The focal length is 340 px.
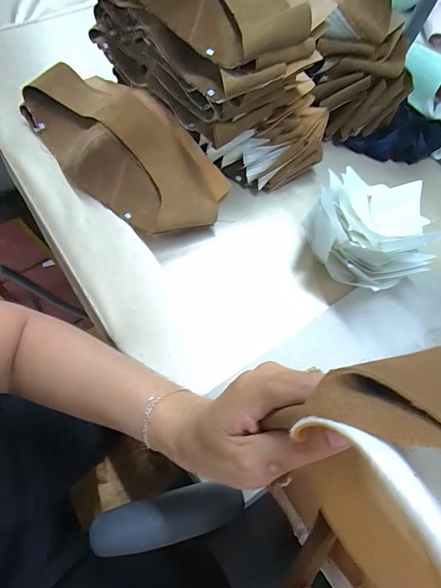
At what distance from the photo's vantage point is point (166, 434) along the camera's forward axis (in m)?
0.216

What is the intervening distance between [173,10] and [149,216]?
0.230m

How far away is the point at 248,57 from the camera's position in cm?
35.8

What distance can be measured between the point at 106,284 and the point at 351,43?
0.422 meters

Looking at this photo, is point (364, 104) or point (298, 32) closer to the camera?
point (298, 32)

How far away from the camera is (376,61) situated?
448 millimetres

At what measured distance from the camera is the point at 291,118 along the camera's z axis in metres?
0.432

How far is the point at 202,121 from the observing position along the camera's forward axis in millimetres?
439

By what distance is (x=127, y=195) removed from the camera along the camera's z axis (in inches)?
17.94

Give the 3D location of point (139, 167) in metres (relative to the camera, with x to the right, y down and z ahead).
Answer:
(-0.104, -0.163, 0.464)

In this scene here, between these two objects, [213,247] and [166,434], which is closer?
[166,434]

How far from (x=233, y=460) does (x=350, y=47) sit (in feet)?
1.643

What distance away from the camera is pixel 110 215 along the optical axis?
45.4 cm

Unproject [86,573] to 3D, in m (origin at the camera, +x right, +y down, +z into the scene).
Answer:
(-0.156, 0.327, 0.384)

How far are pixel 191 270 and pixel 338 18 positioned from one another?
33.2cm

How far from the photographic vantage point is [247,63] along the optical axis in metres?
0.361

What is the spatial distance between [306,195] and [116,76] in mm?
332

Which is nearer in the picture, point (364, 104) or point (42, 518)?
point (42, 518)

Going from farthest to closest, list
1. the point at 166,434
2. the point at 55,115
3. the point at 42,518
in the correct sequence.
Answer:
the point at 55,115 → the point at 42,518 → the point at 166,434

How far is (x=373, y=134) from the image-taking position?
19.55 inches

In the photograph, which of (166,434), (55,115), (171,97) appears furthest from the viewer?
(55,115)

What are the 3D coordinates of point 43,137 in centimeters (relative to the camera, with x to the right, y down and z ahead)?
(-25.1, -22.1, 51.8)

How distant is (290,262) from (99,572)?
435 millimetres
